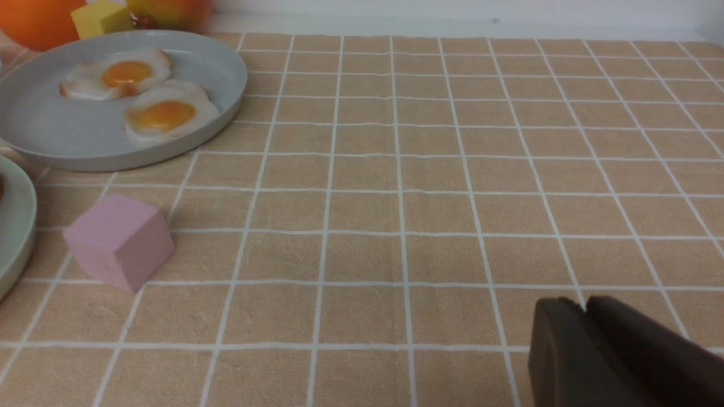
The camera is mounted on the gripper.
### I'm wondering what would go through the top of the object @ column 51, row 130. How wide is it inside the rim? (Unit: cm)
17.9

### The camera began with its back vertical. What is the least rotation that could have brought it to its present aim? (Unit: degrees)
43

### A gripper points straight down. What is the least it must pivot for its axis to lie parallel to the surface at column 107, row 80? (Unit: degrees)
81

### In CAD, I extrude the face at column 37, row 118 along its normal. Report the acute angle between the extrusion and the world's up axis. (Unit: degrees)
6

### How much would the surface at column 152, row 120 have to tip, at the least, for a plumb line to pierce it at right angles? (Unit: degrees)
6

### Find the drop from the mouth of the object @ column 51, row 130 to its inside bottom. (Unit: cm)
1.8

